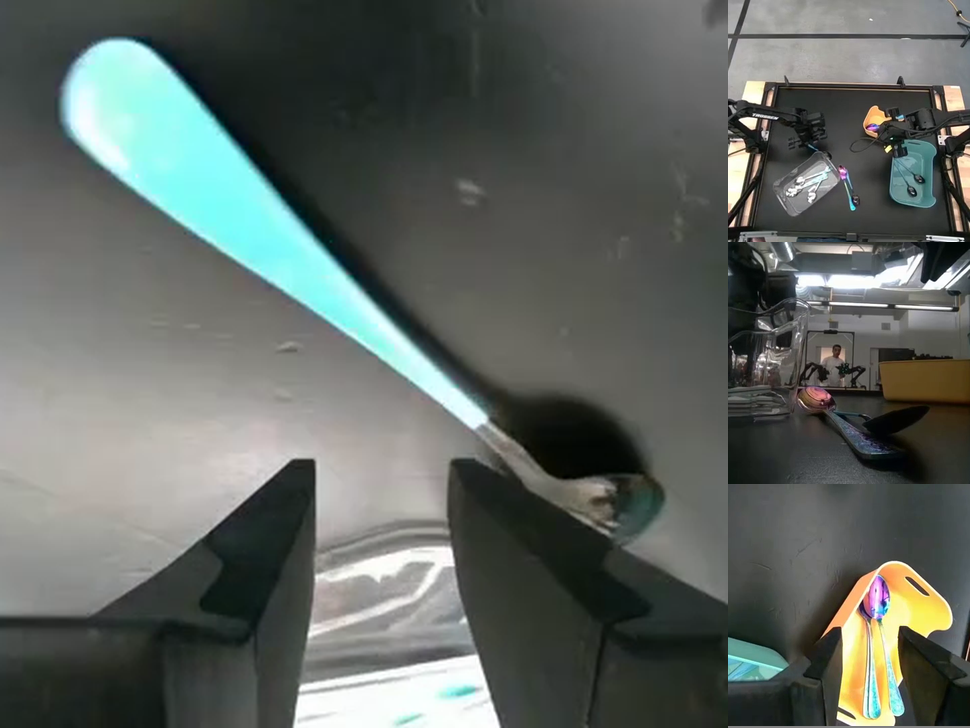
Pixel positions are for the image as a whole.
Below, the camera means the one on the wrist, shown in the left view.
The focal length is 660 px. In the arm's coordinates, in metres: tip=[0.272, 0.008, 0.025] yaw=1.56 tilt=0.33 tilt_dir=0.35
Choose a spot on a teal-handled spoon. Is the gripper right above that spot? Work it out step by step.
Teal-handled spoon: at (272, 229)
Spot straight below the gripper: (351, 373)
Offset right in the picture: about -0.014 m
Offset up in the picture: about 0.032 m
Picture right, in the arm's axes = (cos(yaw), sin(yaw)) = (cos(1.56), sin(1.56)) = (0.011, 1.000)
Picture up, in the arm's axes = (-sin(yaw), cos(yaw)) = (-1.000, 0.011)
Move = offset right * picture right + offset up * picture up = -0.014 * (0.011, 1.000) + 0.032 * (-1.000, 0.011) = (-0.032, -0.014) m
Goal = tip + move = (0.272, 0.008) + (-0.032, -0.014) = (0.240, -0.006) m
Length of the move = sqrt((-0.032)^2 + (-0.014)^2) = 0.035 m
Lined up (within 0.02 m)? 0.035 >= 0.02, so no
